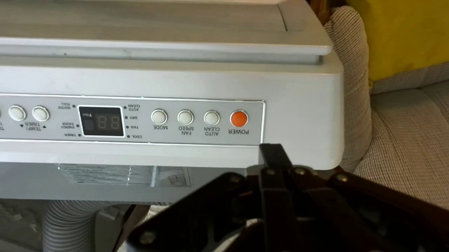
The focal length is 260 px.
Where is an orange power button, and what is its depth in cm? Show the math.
Location: (238, 119)
Endpoints: (230, 119), (247, 119)
Span in the image = 247 - 230 = 17 px
Real span ≈ 1.7 cm
Distance = focal length × real span / span in the image = 260 × 1.7 / 17 = 26.0 cm
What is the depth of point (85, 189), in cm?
35.2
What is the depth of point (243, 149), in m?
0.265
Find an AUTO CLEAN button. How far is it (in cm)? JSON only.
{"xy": [212, 118], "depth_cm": 25.2}
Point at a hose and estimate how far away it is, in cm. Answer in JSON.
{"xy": [70, 227], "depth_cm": 68.0}
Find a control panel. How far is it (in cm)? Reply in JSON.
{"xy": [144, 117], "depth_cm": 25.2}
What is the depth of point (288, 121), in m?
0.255
